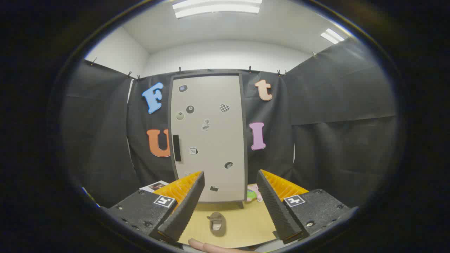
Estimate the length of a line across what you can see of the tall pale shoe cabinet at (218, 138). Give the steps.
Real size: about 35.7 cm
Edges: (171, 142), (244, 137)
Size in pixels = sqrt((244 - 171)^2 + (142 - 137)^2) = 73 px
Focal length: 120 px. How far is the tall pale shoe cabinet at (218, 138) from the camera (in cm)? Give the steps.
Distance = focal length * real size / size in pixels = 120 * 35.7 / 73 = 58.7 cm
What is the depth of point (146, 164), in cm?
99.0
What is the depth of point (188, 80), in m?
0.527
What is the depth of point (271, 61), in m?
1.579
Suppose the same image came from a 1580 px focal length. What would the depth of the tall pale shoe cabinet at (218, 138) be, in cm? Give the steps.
Distance = focal length * real size / size in pixels = 1580 * 35.7 / 73 = 772.7 cm
